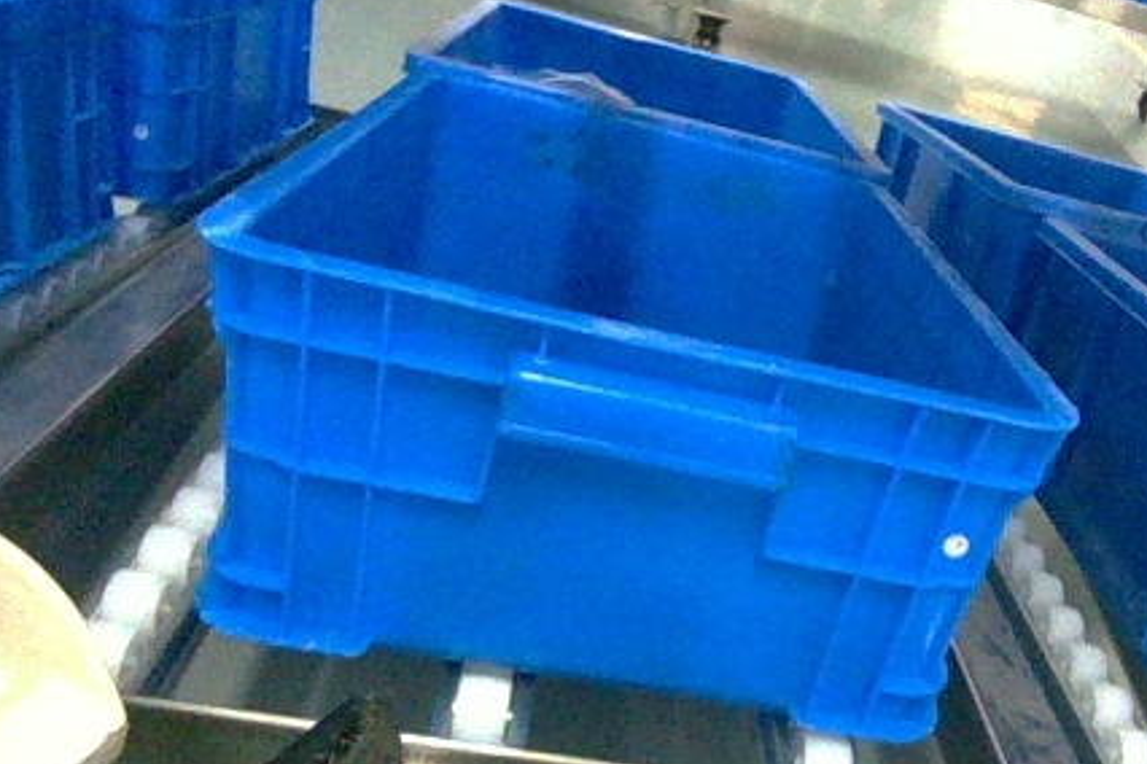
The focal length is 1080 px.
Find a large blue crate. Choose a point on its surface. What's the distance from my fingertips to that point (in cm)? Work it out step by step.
Where the fingertips would meet: at (826, 747), depth ≈ 10.1 cm
Large blue crate: at (617, 396), depth ≈ 36.4 cm
Forward = object depth - fingertip depth = 36.4 - 10.1 = 26.3 cm
Right of the fingertips ≈ -4.7 cm
Down from the fingertips ≈ -5.9 cm
Straight-line distance = sqrt(forward^2 + right^2 + down^2) = sqrt(26.3^2 + (-4.7)^2 + (-5.9)^2) = 27.4 cm
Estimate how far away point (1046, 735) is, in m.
0.478
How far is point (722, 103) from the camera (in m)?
1.113
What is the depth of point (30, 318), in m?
0.653
